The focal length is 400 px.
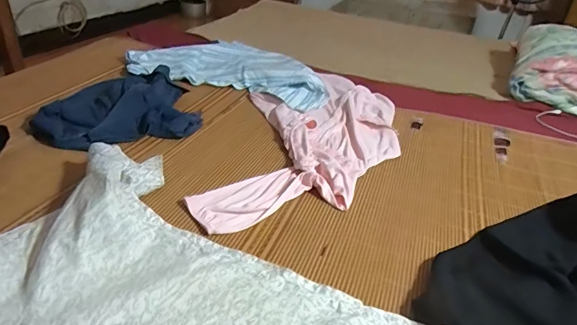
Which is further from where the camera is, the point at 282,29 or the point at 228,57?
the point at 282,29

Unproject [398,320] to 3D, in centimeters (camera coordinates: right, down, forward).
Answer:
(15.3, 22.0, 56.6)

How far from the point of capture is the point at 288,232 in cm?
70.2

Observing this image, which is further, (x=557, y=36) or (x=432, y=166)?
(x=557, y=36)

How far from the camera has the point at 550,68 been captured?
4.135 feet

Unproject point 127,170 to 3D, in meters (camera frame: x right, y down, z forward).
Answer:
(-0.280, 0.014, 0.702)

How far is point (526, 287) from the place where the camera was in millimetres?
623

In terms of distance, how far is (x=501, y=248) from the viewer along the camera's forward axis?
2.309 feet

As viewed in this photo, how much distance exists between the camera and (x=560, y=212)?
76.8 centimetres

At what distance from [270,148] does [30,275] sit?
54.4 centimetres

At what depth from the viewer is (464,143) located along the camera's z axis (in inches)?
41.63

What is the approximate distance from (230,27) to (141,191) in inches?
52.52

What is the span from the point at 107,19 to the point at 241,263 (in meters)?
2.504

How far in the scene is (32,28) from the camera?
233.8cm

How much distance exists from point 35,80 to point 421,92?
1119 mm

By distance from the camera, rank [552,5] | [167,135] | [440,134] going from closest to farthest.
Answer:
1. [167,135]
2. [440,134]
3. [552,5]

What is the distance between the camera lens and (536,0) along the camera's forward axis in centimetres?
216.6

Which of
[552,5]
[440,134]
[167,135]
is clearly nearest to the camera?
[167,135]

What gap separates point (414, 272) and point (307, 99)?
62.0 centimetres

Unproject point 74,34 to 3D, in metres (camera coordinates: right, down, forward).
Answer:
(-1.332, -0.796, 2.524)

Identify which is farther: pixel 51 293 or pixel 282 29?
pixel 282 29

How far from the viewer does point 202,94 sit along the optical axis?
113.3 centimetres

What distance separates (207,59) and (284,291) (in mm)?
901
